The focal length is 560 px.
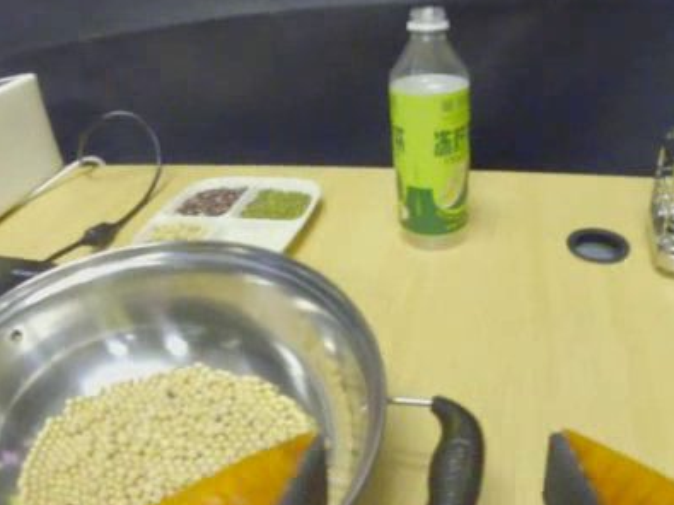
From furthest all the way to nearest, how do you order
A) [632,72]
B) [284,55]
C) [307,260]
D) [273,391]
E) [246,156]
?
[246,156] > [284,55] > [632,72] > [307,260] > [273,391]

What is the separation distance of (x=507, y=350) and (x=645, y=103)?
0.47 m

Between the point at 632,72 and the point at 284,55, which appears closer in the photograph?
the point at 632,72

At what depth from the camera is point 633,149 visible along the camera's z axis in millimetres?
626

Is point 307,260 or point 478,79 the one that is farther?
point 478,79

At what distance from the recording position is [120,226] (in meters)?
0.56

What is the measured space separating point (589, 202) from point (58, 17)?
2.680 ft

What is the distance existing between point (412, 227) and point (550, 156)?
0.32m

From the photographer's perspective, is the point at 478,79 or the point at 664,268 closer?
the point at 664,268

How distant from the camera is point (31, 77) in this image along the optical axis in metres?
0.64

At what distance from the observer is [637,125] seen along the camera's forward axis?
23.90 inches

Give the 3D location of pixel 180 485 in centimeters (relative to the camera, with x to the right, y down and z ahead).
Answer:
(-8.4, 13.3, 24.9)

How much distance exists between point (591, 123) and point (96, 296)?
60.1 centimetres

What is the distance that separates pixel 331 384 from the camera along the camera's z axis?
268 millimetres

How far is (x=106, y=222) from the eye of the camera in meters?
0.55

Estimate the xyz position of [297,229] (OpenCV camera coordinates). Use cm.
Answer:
(-3.5, -2.3, 48.4)

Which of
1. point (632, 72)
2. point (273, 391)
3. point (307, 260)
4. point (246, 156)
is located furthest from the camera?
point (246, 156)

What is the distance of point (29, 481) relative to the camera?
9.77 inches

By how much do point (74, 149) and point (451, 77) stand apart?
70.8 cm

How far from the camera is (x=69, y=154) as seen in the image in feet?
2.80

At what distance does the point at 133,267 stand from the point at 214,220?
7.53 inches

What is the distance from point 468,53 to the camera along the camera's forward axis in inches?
24.48

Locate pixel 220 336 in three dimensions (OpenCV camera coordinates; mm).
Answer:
(-70, 57, 320)
